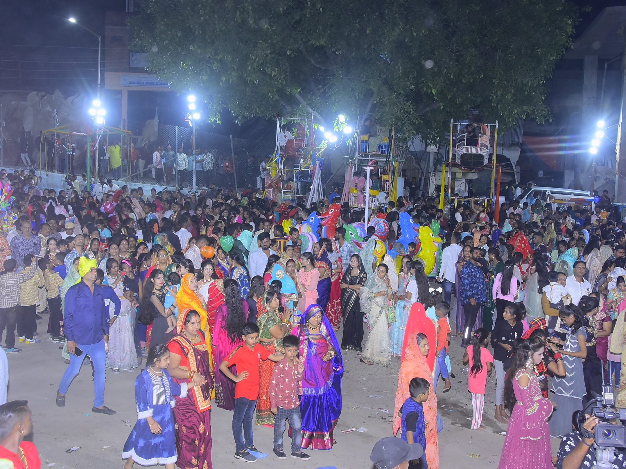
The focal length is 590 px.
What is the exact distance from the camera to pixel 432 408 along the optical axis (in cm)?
504

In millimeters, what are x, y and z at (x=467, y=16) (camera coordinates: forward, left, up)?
(17294, -4564, 6467)

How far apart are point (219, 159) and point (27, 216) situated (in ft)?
48.1

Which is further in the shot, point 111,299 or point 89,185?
point 89,185

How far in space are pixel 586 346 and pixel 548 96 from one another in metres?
27.2

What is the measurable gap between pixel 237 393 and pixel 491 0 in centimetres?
1604

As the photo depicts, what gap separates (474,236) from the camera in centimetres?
1156

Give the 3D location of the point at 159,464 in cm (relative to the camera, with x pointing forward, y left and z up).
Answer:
(505, 130, -195)

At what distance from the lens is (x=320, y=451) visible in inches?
233

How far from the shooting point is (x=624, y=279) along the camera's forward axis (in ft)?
26.7

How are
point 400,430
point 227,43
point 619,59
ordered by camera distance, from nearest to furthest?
point 400,430, point 227,43, point 619,59

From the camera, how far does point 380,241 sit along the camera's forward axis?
31.7ft

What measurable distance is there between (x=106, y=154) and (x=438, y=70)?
12.9 m

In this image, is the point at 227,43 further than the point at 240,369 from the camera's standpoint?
Yes

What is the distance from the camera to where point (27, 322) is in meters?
8.78

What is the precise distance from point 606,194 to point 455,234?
12.2 meters

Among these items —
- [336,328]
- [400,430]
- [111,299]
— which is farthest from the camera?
[336,328]

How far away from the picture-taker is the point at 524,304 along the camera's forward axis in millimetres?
7724

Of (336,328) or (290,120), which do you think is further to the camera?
(290,120)

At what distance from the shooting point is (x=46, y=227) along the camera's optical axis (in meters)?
10.0

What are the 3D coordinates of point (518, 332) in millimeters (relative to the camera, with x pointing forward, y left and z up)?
(6728, -2369, -1127)

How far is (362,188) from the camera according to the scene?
1723 centimetres

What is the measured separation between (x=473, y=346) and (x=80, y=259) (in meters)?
4.98
